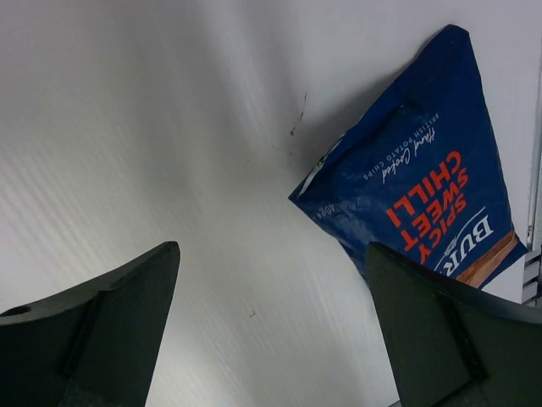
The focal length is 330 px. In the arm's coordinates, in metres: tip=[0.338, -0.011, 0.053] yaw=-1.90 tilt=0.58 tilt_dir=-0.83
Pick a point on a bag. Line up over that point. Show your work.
Bag: at (411, 181)
Where the gripper would land: (244, 209)
Gap right in the image ≈ 0.093 m
Gap up in the image ≈ 0.016 m
Image right, in the arm's axes = (cos(yaw), sin(yaw)) = (cos(-1.90), sin(-1.90)) = (-0.323, -0.946)
Image up, in the arm's axes = (-sin(yaw), cos(yaw)) = (0.946, -0.323)
Move = gap right × image right + gap up × image up = 0.093 × (-0.323, -0.946) + 0.016 × (0.946, -0.323) = (-0.015, -0.093) m
Goal = tip + move = (0.338, -0.011) + (-0.015, -0.093) = (0.323, -0.104) m
Distance to move = √((-0.015)² + (-0.093)²) = 0.094 m
Already lined up (within 0.02 m)? 0.094 ≥ 0.02, so no
